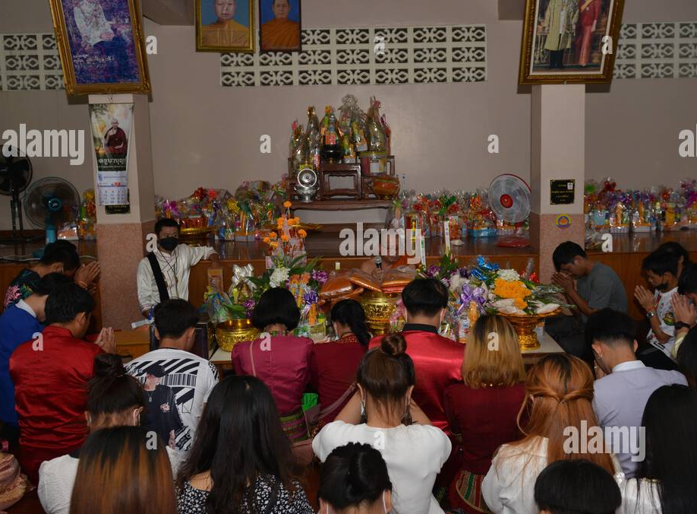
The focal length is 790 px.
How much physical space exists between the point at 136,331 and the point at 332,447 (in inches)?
137

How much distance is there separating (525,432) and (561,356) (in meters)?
0.34

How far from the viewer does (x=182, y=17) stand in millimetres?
9233

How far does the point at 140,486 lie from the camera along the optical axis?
2.17 m

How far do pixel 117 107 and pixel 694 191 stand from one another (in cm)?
677

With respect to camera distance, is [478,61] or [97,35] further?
[478,61]

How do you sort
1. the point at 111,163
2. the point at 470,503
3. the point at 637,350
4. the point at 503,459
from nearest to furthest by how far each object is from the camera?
the point at 503,459
the point at 470,503
the point at 637,350
the point at 111,163

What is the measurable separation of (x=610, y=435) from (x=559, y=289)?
2.10m

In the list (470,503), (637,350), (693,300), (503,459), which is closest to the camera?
(503,459)

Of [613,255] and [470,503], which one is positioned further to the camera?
[613,255]

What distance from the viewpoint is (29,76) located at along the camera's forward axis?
386 inches

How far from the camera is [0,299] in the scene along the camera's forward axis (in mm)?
7985

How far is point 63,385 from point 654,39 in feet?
28.3

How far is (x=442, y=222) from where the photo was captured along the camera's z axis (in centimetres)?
907

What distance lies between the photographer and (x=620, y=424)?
10.9ft

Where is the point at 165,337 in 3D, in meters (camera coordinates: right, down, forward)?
(-0.89, 0.39, 3.87)

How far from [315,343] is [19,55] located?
274 inches

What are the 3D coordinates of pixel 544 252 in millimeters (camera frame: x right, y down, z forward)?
(1935, -48, 7741)

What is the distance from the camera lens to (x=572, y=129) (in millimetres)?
7534

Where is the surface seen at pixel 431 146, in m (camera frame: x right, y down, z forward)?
(1.04, -1.38, 9.91)

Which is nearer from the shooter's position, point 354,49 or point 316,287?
point 316,287

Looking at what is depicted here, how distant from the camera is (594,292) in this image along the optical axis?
6.17m

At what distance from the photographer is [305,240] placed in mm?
8722
